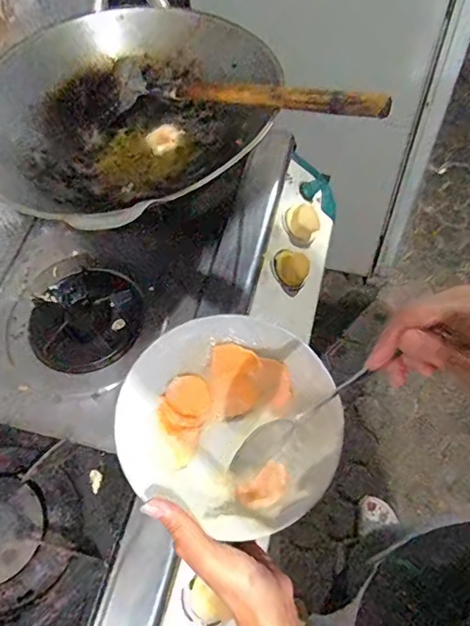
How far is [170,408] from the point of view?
1.257 feet

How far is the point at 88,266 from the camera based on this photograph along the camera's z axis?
635 millimetres

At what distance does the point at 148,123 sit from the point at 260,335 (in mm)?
444

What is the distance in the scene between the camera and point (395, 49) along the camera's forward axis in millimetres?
945

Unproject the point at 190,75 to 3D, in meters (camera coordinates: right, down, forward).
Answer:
(-0.065, -0.352, 0.722)

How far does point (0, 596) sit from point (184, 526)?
0.896 ft

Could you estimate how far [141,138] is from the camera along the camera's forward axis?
69.3 cm

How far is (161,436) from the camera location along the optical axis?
1.216 feet

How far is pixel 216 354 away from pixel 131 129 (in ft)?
1.460

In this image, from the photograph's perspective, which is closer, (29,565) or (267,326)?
(267,326)

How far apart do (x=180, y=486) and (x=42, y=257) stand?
0.434m

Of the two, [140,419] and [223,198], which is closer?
[140,419]

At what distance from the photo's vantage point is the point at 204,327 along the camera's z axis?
401 millimetres

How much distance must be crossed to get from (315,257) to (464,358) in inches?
19.36

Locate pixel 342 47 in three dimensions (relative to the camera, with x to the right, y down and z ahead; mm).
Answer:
(211, -523, 959)

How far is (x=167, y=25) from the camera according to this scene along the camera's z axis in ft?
2.266

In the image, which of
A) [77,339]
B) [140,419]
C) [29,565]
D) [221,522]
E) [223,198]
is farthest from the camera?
[223,198]

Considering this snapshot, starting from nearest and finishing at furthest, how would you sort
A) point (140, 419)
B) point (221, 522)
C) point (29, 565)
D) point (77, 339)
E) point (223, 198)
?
point (221, 522)
point (140, 419)
point (29, 565)
point (77, 339)
point (223, 198)

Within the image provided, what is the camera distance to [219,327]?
401 mm

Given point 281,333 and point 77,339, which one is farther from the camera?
point 77,339

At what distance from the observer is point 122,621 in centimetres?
44.8

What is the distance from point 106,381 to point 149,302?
0.364ft

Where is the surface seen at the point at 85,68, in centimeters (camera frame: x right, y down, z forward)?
(-21.2, -34.7, 69.0)
